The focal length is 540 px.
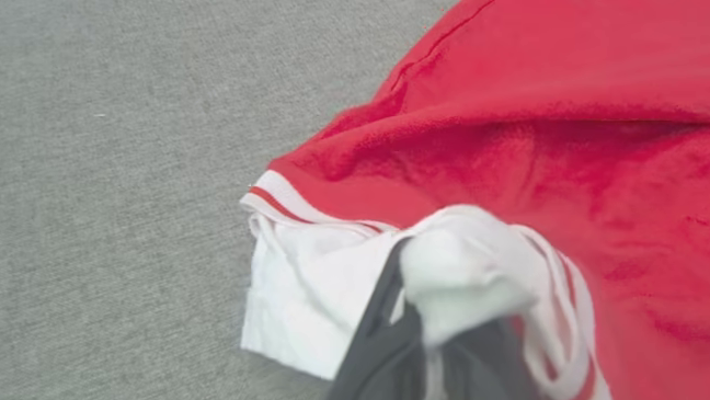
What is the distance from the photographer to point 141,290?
0.637 feet

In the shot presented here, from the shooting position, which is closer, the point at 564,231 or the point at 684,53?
the point at 564,231

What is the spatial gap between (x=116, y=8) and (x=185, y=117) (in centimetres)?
11.1

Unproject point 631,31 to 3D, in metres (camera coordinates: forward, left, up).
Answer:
(0.268, -0.147, 0.091)

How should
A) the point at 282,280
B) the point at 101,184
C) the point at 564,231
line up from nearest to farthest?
the point at 282,280 < the point at 564,231 < the point at 101,184

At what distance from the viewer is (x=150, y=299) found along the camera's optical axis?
192 mm

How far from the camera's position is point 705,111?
0.205 m

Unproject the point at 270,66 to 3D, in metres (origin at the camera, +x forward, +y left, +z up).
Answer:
(0.270, 0.039, 0.064)

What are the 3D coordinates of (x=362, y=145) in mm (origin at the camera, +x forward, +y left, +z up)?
(211, -3, 21)

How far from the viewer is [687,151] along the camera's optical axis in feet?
0.687

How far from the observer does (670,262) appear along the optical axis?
0.187 m

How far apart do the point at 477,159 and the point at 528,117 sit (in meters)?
0.026

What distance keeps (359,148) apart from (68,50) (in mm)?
168

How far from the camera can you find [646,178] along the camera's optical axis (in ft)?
0.682

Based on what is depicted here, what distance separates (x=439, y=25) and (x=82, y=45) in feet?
0.578

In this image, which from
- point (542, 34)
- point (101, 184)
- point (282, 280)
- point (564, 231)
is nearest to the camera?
point (282, 280)

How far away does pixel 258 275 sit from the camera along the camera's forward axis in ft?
0.582

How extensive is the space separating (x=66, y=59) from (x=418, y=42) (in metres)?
0.168

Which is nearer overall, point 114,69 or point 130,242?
point 130,242

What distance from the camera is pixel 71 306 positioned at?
19.2 cm

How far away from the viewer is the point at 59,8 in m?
0.321

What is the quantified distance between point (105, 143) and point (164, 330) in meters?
0.095

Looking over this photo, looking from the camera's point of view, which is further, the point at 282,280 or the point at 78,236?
the point at 78,236
